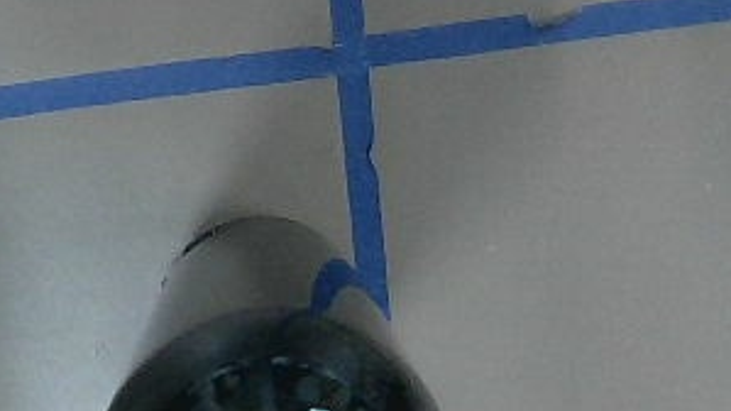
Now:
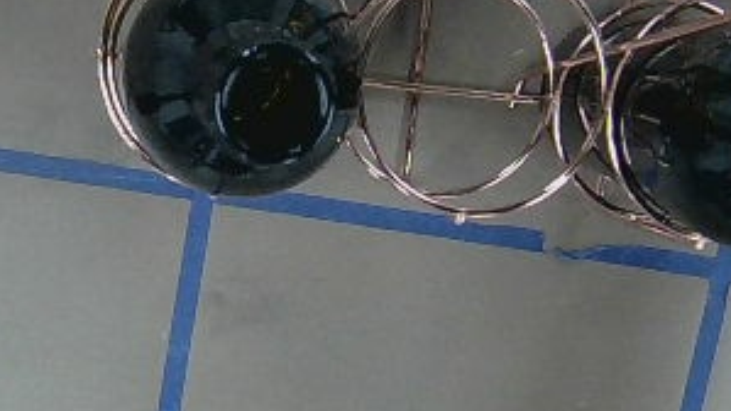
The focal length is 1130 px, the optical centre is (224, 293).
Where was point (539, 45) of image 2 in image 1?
out of view
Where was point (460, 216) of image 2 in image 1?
out of view
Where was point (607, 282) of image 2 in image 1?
out of view
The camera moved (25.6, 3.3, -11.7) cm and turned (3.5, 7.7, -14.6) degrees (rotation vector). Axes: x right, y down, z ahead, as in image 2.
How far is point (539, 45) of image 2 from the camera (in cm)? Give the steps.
Match in image 1: out of view, so can't triangulate
Depth by eye ≈ 48.8 cm
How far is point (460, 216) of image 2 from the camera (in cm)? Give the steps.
Match in image 1: out of view, so can't triangulate
Depth by eye ≈ 49.3 cm
